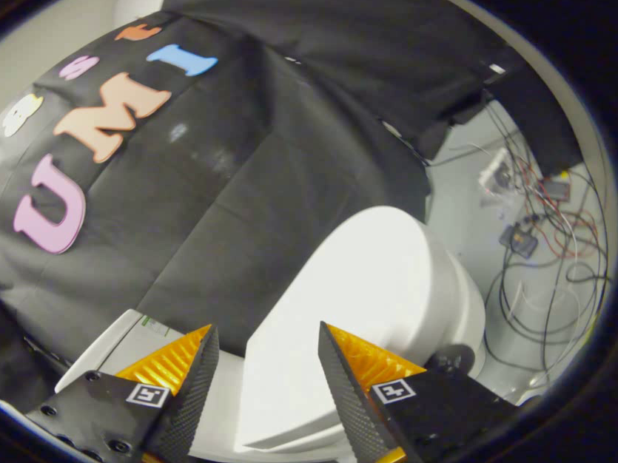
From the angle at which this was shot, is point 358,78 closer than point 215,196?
No

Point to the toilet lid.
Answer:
[354, 308]

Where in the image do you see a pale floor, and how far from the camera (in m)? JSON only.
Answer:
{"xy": [459, 212], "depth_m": 0.670}

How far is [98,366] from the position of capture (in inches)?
7.28

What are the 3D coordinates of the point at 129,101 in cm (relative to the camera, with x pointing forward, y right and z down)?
(51.0, -55.1, -49.7)

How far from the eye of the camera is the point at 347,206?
801 mm

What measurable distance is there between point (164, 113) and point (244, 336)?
2.707ft

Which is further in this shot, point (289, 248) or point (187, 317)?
point (289, 248)

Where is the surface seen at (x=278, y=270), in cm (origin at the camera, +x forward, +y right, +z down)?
(68.6, -8.6, 12.8)

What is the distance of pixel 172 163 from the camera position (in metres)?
0.59

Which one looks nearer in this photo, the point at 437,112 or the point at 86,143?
the point at 86,143

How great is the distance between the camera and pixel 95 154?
1.546 ft

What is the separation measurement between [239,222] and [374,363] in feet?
2.01

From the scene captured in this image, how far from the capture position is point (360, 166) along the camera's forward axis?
83.5cm

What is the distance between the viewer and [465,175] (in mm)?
717

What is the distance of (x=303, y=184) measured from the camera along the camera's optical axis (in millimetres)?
748

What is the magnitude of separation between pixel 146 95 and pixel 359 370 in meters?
0.91

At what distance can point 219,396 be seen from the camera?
29.4cm

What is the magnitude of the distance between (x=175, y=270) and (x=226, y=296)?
162 mm
